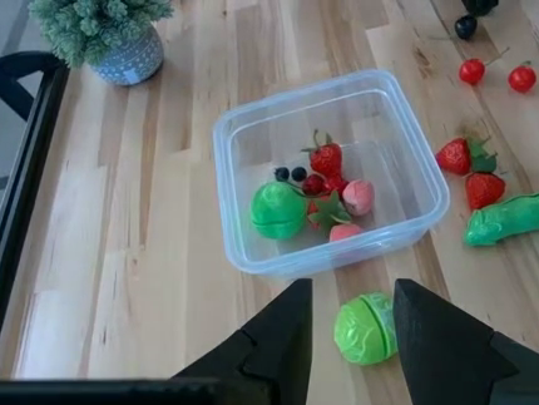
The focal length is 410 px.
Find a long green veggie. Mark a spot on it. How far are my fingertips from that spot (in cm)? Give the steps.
Where the fingertips would meet: pixel (362, 301), depth ≈ 11.0 cm
Long green veggie: pixel (519, 216), depth ≈ 32.4 cm
Forward = object depth - fingertip depth = 32.4 - 11.0 = 21.4 cm
Right of the fingertips ≈ 14.6 cm
Down from the fingertips ≈ -3.0 cm
Distance = √(forward² + right² + down²) = √(21.4² + 14.6² + (-3.0)²) = 26.1 cm
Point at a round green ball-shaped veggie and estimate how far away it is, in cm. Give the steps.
Pixel: (361, 327)
Edges: (361, 295), (368, 365)
Size in pixels = √((368 - 361)² + (365 - 295)²) = 70 px
Actual size ≈ 5.0 cm
Distance = focal length · actual size / size in pixels = 410 · 5.0 / 70 = 29.3 cm
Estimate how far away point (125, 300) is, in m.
0.383
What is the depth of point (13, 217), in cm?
42.9
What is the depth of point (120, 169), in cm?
46.5
